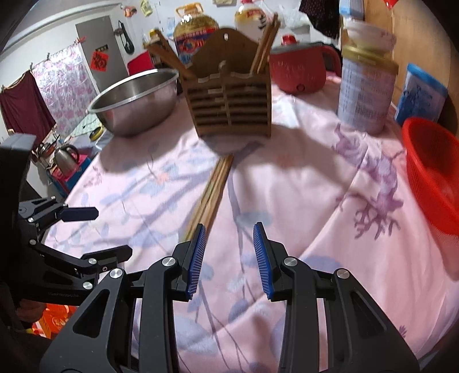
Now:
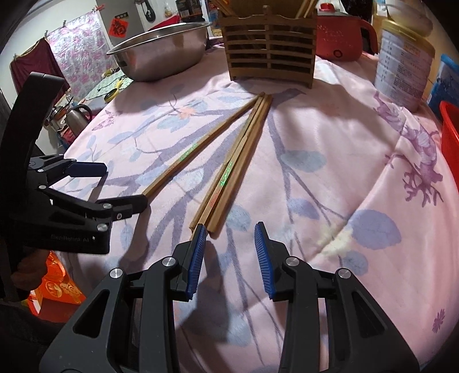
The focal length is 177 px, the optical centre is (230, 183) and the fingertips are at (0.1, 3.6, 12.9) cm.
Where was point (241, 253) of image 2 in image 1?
[208, 296]
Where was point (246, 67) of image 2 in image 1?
[210, 126]
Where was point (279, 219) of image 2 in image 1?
[234, 270]
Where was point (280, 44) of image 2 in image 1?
[238, 101]
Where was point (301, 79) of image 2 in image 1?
[259, 131]
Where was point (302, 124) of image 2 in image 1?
[257, 183]
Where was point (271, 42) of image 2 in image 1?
[229, 101]
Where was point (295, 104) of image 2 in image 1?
[253, 161]
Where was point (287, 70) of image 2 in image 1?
[246, 125]
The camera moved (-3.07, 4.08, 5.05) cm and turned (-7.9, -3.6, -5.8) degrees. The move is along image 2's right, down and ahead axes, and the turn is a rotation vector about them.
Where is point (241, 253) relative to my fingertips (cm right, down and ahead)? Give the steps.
Same point in image 1: (208, 296)
Lens distortion: too large to triangulate
Depth by eye ~ 12.0 cm
Right of the camera ~ 0.8 cm
Down from the camera ~ 5.0 cm
From the fingertips = (right, down, depth) - fingertips = (0.8, 5.0, 12.0) - (0.1, 3.6, 12.9) = (0.7, 1.4, -0.9) cm
Is that point where the fingertips would close? maybe
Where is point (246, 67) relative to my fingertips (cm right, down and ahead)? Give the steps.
Same point in image 1: (210, 126)
Lens distortion: too large to triangulate
Depth by eye ~ 24.3 cm
Right of the camera ~ 2.7 cm
Down from the camera ~ -19.0 cm
From the fingertips = (right, down, depth) - fingertips = (2.7, -19.0, 24.3) - (0.1, 3.6, 12.9) = (2.6, -22.6, 11.4) cm
Is that point where the fingertips would close? no
